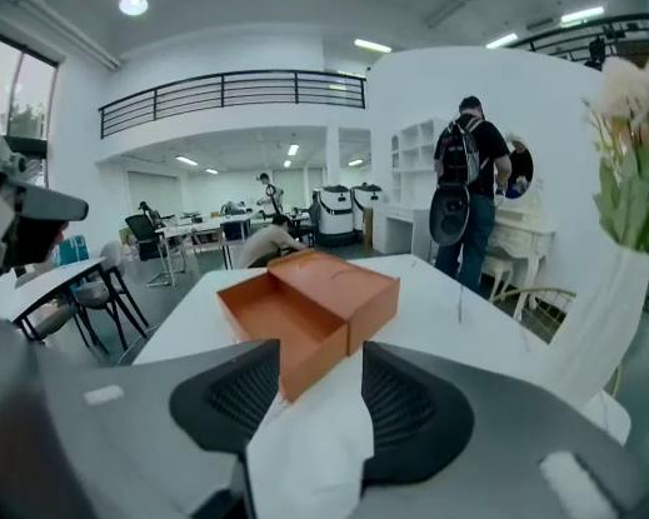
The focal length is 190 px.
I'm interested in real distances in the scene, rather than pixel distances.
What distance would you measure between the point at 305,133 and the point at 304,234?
246.2 centimetres

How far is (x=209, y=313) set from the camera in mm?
369

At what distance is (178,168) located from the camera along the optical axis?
14.815 feet

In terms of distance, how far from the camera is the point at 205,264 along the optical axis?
2711 millimetres

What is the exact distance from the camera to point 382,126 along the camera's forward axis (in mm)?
2833

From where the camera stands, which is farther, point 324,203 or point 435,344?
point 324,203

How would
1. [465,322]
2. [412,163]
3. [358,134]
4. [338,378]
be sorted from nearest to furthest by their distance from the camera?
[338,378]
[465,322]
[412,163]
[358,134]

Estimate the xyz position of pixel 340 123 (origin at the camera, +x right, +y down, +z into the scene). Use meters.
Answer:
(0.324, -2.637, 3.139)

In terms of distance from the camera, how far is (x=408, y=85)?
197.0cm

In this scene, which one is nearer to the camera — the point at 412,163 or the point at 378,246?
the point at 412,163

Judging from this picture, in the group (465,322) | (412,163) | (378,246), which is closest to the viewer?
(465,322)

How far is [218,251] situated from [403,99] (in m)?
4.123

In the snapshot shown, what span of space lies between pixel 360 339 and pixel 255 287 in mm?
232

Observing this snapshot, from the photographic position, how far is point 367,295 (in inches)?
11.21

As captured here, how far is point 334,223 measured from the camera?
10.204 ft

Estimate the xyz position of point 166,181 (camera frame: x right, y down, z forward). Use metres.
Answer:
(-5.274, -2.540, 4.888)

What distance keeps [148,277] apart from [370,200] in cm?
379.5

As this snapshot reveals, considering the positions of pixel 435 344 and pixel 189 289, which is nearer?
pixel 435 344

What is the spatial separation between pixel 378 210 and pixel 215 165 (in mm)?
4783

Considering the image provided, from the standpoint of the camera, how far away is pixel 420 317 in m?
0.332

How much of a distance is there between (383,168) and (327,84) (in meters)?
2.138

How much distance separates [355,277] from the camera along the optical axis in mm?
338

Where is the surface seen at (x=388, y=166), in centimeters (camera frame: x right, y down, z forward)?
(111.1, -159.4, 295.9)
